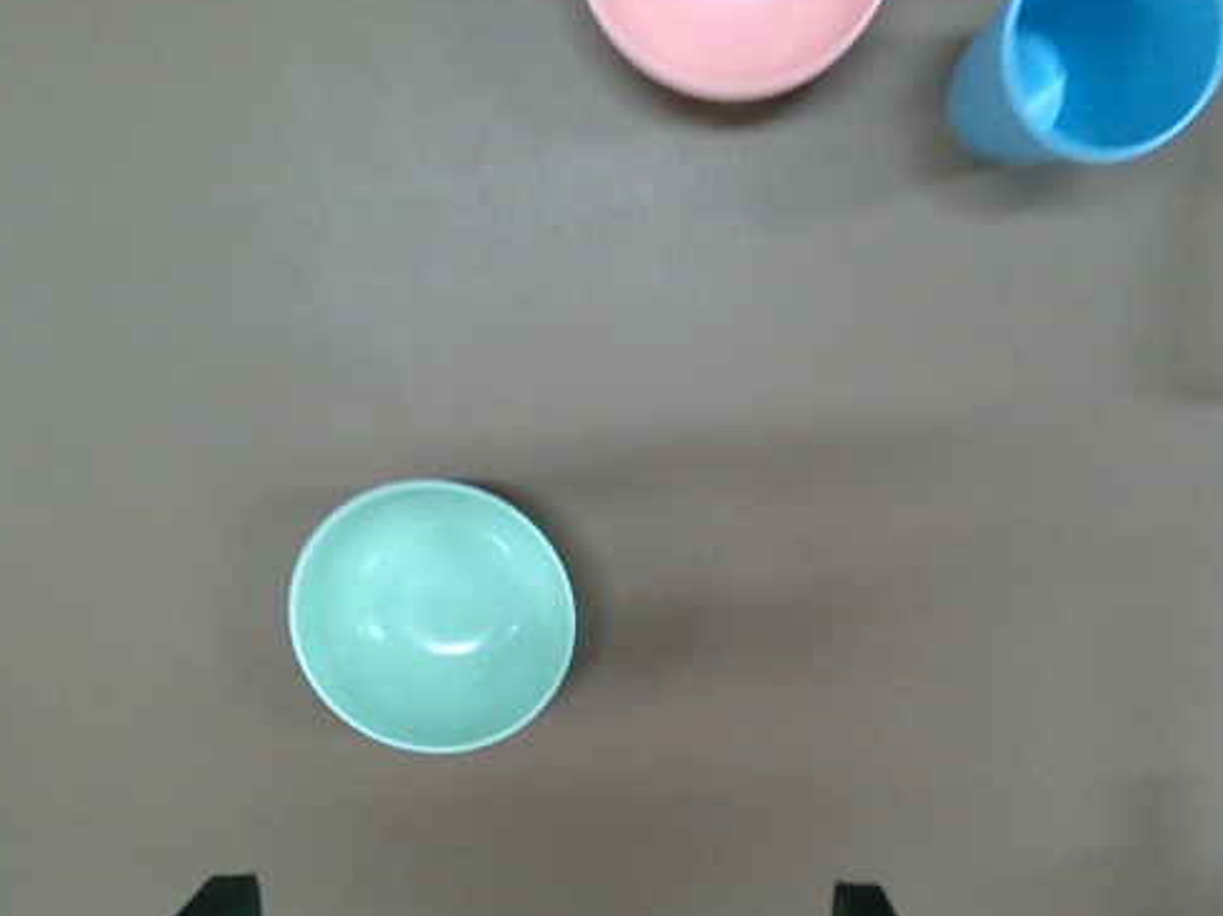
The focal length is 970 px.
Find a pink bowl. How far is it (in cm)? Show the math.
Position in the image: (726, 21)
Opposite edges: (601, 23), (866, 23)
Span in pixels = 866 - 601 = 265 px
Physical span: about 10.9 cm
Depth = focal length * physical span / span in pixels = 970 * 10.9 / 265 = 39.9 cm
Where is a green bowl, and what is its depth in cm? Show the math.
Position in the image: (431, 596)
Opposite edges: (291, 616), (573, 616)
Span in pixels = 573 - 291 = 282 px
Physical span: about 13.6 cm
Depth = focal length * physical span / span in pixels = 970 * 13.6 / 282 = 46.8 cm
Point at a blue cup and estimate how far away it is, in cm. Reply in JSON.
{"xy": [1109, 43], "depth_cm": 40.7}
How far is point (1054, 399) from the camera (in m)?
0.48
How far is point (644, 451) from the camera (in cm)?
49.2
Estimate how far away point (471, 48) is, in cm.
44.5
